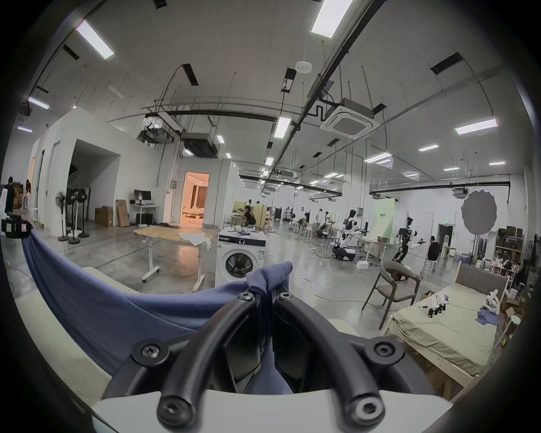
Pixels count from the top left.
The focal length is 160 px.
The distance between the lens and the spot at pixel (x=156, y=100) is 3.36 m.
The estimated depth of the spot at pixel (x=230, y=216) from the camera is 7.37 m.
The direct distance between the spot at pixel (x=198, y=164) and the spot at pixel (x=230, y=216) works out to 2.77 m.
Looking at the spot at pixel (x=158, y=191) and the spot at pixel (x=254, y=252), the one further back is the spot at pixel (x=158, y=191).
Of the spot at pixel (x=314, y=282) and the spot at pixel (x=198, y=164), the lower depth value goes to the spot at pixel (x=314, y=282).
